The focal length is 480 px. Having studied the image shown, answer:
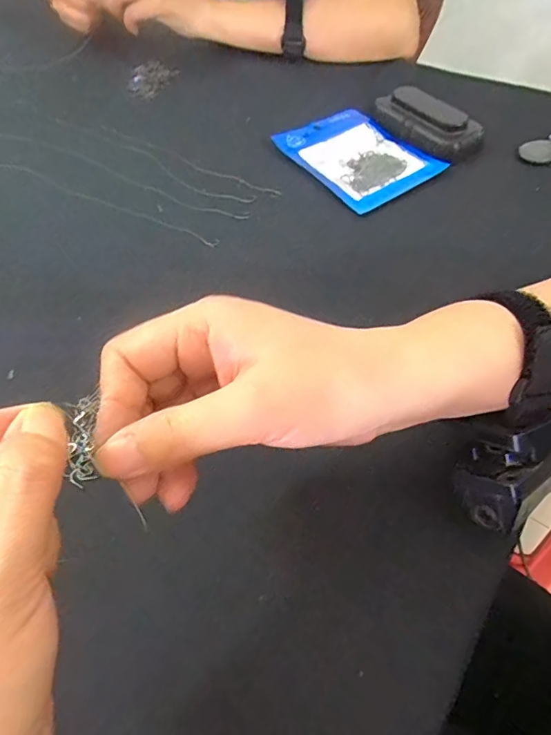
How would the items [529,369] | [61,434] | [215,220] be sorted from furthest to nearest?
[215,220]
[529,369]
[61,434]

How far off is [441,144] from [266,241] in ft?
0.604

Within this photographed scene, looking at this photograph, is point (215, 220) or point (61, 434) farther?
point (215, 220)

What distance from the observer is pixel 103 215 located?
1.336ft

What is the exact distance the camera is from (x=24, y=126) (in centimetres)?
50.2

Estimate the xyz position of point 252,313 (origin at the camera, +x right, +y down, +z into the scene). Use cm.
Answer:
(-0.9, -2.1, 18.8)

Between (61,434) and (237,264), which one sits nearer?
(61,434)

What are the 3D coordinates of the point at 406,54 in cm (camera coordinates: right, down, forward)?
(15.1, -36.1, 54.9)

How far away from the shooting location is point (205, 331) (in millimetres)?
181

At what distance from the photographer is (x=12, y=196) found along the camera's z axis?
427mm

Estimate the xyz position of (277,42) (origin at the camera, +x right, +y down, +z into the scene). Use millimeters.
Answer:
(3, -372, 545)

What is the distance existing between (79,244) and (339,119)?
277 mm

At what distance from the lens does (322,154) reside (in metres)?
0.440

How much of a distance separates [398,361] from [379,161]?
30.1 centimetres

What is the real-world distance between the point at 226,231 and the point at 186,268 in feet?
0.163

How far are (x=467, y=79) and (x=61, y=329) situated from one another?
0.500m

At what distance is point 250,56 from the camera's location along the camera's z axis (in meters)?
0.572

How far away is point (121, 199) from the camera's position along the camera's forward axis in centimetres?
41.8

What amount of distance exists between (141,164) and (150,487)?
372 millimetres

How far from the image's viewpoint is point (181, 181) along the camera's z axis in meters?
0.432

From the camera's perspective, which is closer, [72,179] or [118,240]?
[118,240]

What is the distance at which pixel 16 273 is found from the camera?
0.372m

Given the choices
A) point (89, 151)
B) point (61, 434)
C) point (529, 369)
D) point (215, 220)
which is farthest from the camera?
point (89, 151)
